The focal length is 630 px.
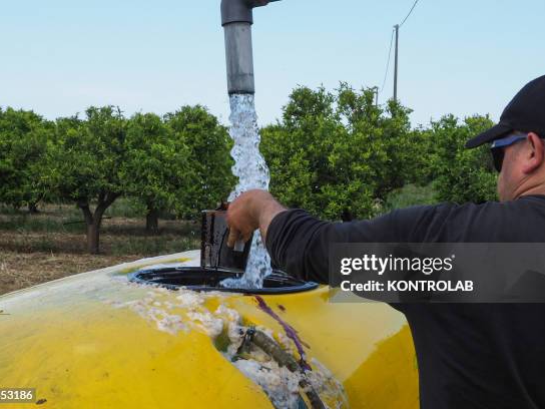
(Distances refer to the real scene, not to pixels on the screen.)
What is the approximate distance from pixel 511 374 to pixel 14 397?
127 cm

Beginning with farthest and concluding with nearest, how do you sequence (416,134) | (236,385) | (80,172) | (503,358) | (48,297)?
1. (416,134)
2. (80,172)
3. (48,297)
4. (236,385)
5. (503,358)

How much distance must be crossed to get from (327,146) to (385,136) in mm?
2049

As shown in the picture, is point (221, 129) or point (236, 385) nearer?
point (236, 385)

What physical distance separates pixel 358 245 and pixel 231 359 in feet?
2.49

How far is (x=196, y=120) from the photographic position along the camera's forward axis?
1724cm

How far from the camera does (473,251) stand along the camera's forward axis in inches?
52.6

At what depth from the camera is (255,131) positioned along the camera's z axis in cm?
278

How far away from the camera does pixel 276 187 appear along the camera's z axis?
46.2 ft

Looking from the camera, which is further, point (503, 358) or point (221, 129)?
point (221, 129)

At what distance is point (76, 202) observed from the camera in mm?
14351

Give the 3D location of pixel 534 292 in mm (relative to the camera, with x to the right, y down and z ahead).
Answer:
(555, 186, 1324)

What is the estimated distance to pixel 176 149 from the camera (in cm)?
1540

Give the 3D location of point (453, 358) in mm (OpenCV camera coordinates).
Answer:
(390, 332, 1350)

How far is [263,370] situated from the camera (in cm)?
196

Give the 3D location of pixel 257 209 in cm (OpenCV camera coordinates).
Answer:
(-4, 1, 167)

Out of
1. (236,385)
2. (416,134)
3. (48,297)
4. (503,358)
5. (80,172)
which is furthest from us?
(416,134)

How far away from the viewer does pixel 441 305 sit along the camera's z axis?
1376mm

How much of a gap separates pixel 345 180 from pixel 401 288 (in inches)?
503

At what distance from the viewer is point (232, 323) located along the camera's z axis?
2067mm

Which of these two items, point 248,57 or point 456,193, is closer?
point 248,57

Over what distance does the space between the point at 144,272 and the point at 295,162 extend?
36.2 feet

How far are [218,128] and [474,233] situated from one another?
1640 cm
